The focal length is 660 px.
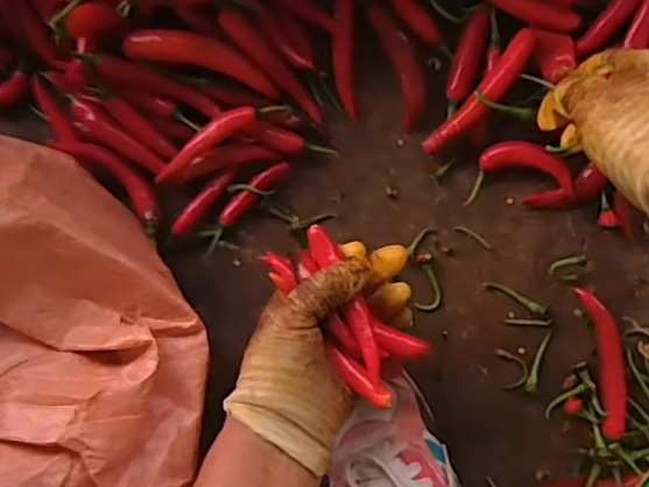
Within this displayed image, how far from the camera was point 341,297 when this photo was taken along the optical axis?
381 millimetres

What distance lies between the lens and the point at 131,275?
0.402 metres

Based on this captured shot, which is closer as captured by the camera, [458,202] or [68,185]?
[68,185]

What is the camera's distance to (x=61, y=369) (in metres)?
0.393

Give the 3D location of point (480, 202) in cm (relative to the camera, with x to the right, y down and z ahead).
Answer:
(11.7, -3.1, 49.0)

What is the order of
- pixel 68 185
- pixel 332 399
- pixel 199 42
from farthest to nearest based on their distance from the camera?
pixel 199 42 → pixel 68 185 → pixel 332 399

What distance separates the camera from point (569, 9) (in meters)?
0.459

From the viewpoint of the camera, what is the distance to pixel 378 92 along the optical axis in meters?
0.488

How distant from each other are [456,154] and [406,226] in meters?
0.065

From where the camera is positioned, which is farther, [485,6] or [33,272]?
[485,6]

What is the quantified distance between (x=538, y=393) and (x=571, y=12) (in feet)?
0.900

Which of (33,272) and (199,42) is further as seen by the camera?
(199,42)

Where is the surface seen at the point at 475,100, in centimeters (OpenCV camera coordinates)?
(10.6, -10.0, 45.8)

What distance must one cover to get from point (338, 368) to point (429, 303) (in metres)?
0.122

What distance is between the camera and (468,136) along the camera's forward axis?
0.477 m

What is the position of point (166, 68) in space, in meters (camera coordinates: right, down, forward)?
(-0.116, -0.128, 0.480)

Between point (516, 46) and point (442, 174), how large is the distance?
0.102 meters

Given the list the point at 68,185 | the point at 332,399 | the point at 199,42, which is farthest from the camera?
the point at 199,42

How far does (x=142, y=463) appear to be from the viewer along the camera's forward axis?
1.264 feet

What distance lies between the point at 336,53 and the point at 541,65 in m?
0.147

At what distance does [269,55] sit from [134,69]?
3.92 inches

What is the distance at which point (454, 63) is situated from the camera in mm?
473

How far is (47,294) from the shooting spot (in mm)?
400
